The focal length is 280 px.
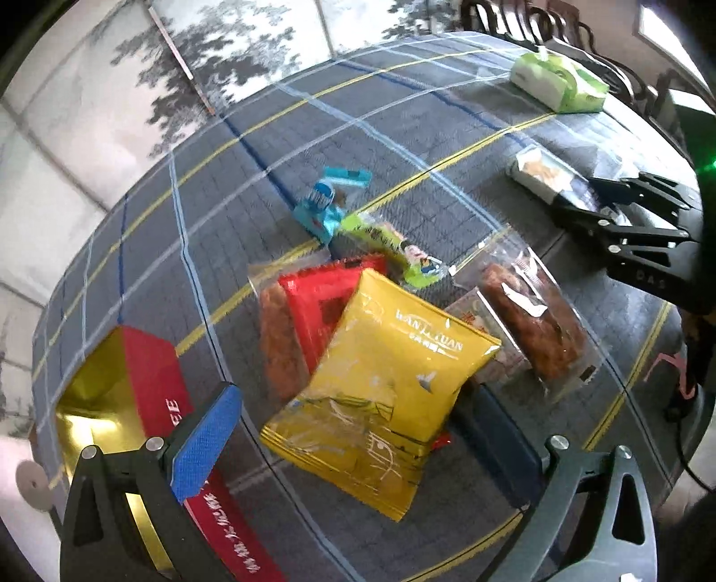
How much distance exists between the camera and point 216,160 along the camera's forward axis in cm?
26.3

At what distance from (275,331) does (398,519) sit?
0.378ft

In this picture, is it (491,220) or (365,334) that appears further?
(491,220)

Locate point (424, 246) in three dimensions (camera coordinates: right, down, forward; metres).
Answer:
(0.044, -0.037, 0.171)

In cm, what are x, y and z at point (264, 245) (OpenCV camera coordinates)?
(-7.0, -4.5, 19.5)

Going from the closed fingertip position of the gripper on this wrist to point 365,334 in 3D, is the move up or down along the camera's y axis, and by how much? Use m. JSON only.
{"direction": "up", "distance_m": 0.023}

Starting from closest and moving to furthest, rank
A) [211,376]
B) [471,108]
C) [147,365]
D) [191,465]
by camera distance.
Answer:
[191,465], [147,365], [211,376], [471,108]

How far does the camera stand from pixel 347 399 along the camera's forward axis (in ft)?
0.332

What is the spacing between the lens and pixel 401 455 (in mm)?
96

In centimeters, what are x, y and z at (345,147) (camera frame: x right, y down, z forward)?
(-1.1, -14.4, 22.3)

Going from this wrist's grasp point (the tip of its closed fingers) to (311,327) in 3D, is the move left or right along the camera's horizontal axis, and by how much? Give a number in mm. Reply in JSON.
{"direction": "left", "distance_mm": 22}

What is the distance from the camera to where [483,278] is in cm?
13.6

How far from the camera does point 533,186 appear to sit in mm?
162

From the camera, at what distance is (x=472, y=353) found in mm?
109

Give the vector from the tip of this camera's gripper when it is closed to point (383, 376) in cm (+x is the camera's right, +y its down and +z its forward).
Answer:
(1.0, -0.7, -2.7)

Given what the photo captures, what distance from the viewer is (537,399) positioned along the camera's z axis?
123 mm

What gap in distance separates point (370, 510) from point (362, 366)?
88 millimetres

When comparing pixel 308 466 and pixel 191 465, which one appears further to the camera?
pixel 308 466

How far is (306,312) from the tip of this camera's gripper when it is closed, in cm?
3.9

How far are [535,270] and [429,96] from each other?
245mm

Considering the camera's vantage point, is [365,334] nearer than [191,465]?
No

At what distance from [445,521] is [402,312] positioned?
0.117 m

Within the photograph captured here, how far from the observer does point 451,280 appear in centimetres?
15.9

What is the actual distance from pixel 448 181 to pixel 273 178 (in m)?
0.152

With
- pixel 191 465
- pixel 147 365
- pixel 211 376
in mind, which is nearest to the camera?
pixel 191 465

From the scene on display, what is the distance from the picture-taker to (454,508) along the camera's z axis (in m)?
0.110

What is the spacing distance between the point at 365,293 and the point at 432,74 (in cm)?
35.5
